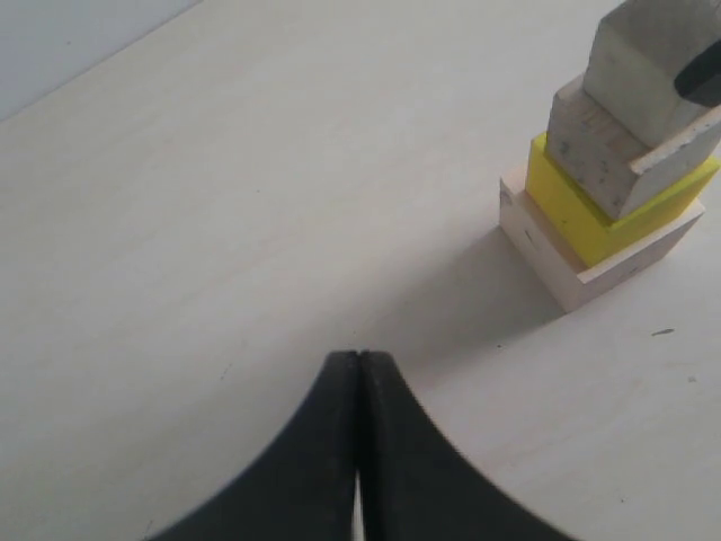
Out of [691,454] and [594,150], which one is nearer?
[594,150]

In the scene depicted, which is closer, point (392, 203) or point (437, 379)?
point (437, 379)

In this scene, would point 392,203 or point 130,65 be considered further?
point 130,65

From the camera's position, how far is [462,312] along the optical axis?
1.313 feet

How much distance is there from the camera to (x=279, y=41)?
531 mm

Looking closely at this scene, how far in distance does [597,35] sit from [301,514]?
0.197 metres

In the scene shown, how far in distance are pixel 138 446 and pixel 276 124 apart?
0.286m

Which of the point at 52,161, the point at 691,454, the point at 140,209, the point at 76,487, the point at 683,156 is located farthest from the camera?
the point at 52,161

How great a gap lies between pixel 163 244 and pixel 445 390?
0.877 ft

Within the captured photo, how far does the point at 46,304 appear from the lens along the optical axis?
485mm

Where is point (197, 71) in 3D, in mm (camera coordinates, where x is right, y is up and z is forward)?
(-156, 168, 541)

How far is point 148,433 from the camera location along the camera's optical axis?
42.3 centimetres

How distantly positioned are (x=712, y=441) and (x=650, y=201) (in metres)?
0.180

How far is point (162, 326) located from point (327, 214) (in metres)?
0.161

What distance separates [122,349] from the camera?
453mm

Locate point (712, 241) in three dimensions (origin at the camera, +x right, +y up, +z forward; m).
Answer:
(0.239, 0.003, 0.378)

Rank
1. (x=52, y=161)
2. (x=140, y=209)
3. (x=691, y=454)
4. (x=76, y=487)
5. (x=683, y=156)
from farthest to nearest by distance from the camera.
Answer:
(x=52, y=161) → (x=140, y=209) → (x=76, y=487) → (x=691, y=454) → (x=683, y=156)

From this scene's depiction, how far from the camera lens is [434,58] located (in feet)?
1.585

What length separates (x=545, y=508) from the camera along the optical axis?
347 millimetres

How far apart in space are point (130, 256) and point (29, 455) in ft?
0.565

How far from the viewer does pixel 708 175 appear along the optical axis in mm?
259

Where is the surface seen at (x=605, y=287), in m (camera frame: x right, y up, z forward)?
(0.160, -0.028, 0.362)

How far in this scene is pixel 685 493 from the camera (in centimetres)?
33.3
